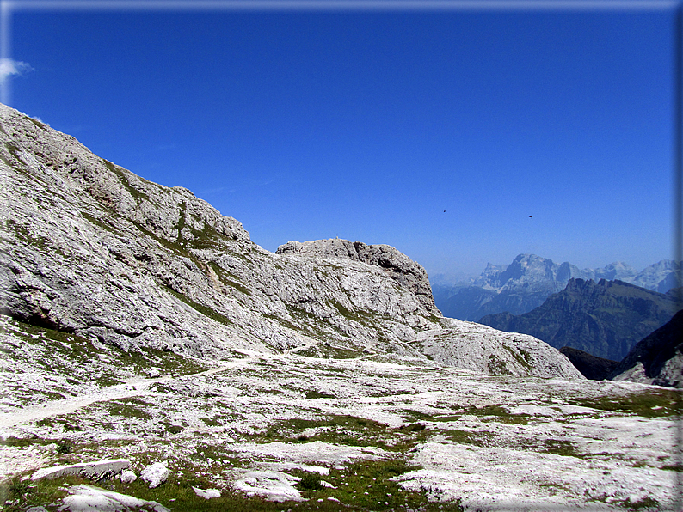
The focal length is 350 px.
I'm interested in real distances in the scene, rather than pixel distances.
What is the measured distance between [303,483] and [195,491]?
6.52 m

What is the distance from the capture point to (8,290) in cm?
5381

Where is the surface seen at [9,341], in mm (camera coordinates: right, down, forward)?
(-42813, 11050, 45812)

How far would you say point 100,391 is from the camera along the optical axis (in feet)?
140

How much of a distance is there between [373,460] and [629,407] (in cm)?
5319

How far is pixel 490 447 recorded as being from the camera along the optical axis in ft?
111

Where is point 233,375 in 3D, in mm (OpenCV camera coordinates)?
(-19072, 21199, 62688)

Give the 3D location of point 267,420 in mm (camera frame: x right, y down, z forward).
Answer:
(-8565, 18961, 40844)

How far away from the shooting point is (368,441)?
1426 inches

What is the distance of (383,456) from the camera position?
30.9 m

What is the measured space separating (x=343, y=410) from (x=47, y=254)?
58.7 m

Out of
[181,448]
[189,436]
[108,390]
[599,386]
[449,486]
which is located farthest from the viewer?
[599,386]

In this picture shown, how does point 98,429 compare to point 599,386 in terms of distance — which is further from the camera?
point 599,386

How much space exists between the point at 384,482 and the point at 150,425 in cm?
2315

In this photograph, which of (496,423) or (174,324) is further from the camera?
(174,324)

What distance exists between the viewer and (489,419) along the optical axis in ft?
153

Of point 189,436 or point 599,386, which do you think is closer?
point 189,436

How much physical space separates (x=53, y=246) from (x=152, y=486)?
6584cm

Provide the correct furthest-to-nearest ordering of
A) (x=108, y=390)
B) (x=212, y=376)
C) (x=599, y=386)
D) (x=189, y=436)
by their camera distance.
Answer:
1. (x=599, y=386)
2. (x=212, y=376)
3. (x=108, y=390)
4. (x=189, y=436)

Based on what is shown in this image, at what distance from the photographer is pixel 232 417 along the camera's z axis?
40.3 metres

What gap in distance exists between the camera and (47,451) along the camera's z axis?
22.2 metres

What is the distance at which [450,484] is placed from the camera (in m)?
22.9

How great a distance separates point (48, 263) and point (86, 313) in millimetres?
11113
